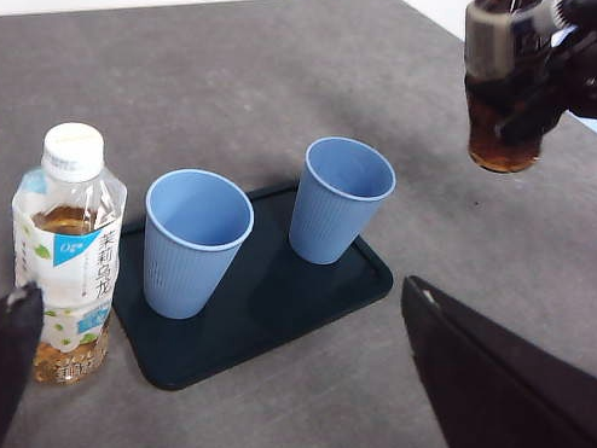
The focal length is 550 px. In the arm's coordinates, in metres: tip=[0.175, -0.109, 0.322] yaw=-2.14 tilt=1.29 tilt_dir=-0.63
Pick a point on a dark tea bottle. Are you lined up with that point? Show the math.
Dark tea bottle: pixel (499, 68)
Where the gripper would land if it went straight down: below the image
Gap right in the image ≈ 0.240 m
Gap up in the image ≈ 0.323 m
Image right, in the arm's axes = (cos(yaw), sin(yaw)) = (cos(-2.14), sin(-2.14)) = (-0.539, -0.842)
Image up, in the arm's axes = (-sin(yaw), cos(yaw)) = (0.842, -0.539)
Move = gap right × image right + gap up × image up = 0.240 × (-0.539, -0.842) + 0.323 × (0.842, -0.539) = (0.143, -0.376) m
Target = tip + move = (0.175, -0.109) + (0.143, -0.376) = (0.318, -0.485) m
Distance to move = √(0.143² + (-0.376)²) = 0.402 m
Lined up (within 0.02 m)? 0.402 ≥ 0.02, so no
